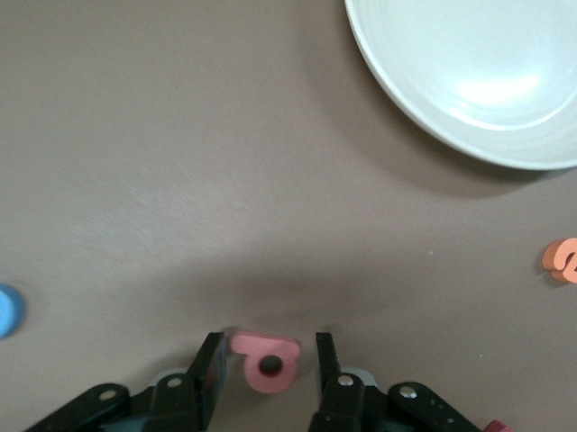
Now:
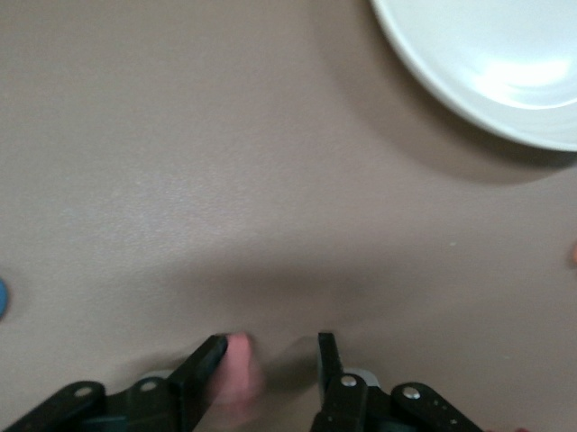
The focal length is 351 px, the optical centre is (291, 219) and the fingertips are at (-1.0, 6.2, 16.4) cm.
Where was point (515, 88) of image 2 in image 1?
[484, 110]
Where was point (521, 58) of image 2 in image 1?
[490, 82]
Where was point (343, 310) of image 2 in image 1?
[336, 312]
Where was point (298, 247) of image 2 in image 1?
[291, 257]
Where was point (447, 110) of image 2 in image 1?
[423, 131]
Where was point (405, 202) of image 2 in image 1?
[386, 215]
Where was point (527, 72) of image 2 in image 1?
[496, 95]
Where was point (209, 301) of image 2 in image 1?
[210, 308]
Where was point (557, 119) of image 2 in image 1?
[522, 139]
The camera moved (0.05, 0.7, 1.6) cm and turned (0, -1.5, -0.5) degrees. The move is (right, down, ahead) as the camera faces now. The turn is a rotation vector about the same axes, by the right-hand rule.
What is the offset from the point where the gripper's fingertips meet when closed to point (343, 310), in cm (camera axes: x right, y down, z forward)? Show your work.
In image 1: (336, 312)
Lens distortion: small
Corrected for the turn = (336, 312) rotated by (0, 1.5, 0.5) degrees = (345, 313)
Parallax in y = 313 − 310 = 3 px, too small to triangulate
Depth ≈ 16.5 cm
Right of the camera = (x − centre x) × depth / focal length = (343 − 291) × 16.5 / 351 = 2.4 cm
Down from the camera = (y − centre y) × depth / focal length = (310 − 219) × 16.5 / 351 = 4.3 cm
Offset = (right, down, depth) − fingertips = (2.4, 4.3, 16.5) − (-1.0, 6.2, 16.4) = (3.4, -1.9, 0.1) cm
Would the fingertips close on that exact spot? no
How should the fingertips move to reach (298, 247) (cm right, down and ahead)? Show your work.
In image 1: (291, 257)
Lens distortion: small, but there's too little parallax to triangulate reliably
Depth ≈ 16.4 cm
Right of the camera = (x − centre x) × depth / focal length = (298 − 291) × 16.4 / 351 = 0.3 cm
Down from the camera = (y − centre y) × depth / focal length = (247 − 219) × 16.4 / 351 = 1.3 cm
Offset = (right, down, depth) − fingertips = (0.3, 1.3, 16.4) − (-1.0, 6.2, 16.4) = (1.3, -4.9, 0.0) cm
Would the fingertips close on that exact spot? no
